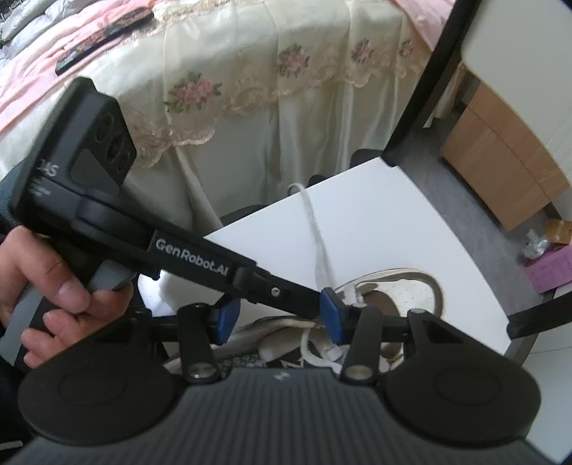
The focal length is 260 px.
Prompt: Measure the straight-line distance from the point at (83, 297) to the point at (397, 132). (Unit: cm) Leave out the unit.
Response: 36.5

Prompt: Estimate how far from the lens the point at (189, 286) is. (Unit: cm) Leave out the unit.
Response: 27.4

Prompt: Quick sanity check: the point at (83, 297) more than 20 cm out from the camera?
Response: no

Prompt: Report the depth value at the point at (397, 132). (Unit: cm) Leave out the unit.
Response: 31.2

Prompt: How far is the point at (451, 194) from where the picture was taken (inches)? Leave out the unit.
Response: 31.4

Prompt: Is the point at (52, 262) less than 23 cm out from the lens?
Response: yes

